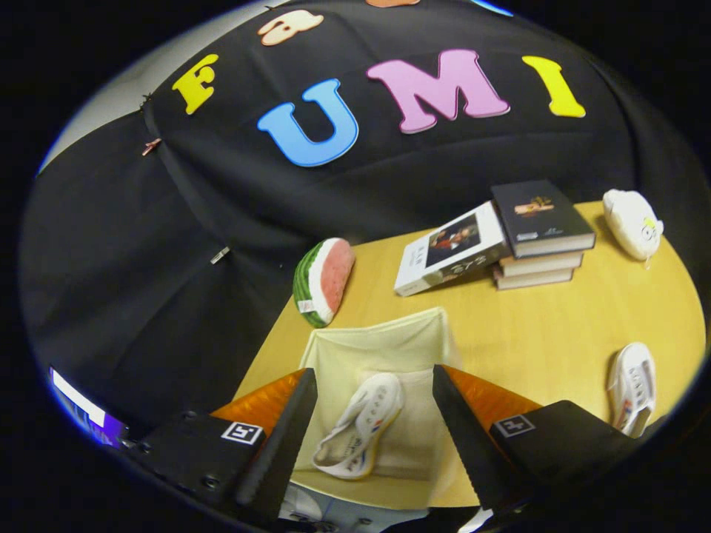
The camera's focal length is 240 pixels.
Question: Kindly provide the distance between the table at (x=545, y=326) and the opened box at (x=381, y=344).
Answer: about 29.3 cm

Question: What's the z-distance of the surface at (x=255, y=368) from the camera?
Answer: about 63.3 cm

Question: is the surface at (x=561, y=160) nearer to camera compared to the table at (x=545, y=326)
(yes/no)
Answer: no

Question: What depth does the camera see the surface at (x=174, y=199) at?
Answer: about 69.2 cm

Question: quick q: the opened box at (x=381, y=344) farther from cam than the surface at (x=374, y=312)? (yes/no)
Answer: no

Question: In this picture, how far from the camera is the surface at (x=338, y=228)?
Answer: about 83.3 cm

